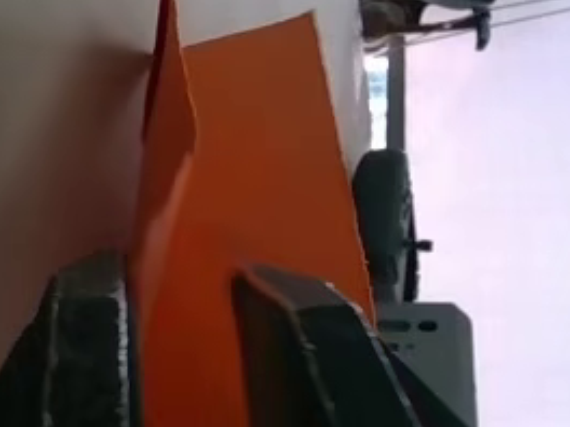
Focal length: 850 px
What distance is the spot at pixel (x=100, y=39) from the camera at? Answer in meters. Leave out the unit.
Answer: 0.154
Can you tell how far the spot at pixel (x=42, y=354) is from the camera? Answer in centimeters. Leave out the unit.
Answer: 7.2
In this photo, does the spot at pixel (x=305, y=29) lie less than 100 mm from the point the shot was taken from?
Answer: No.
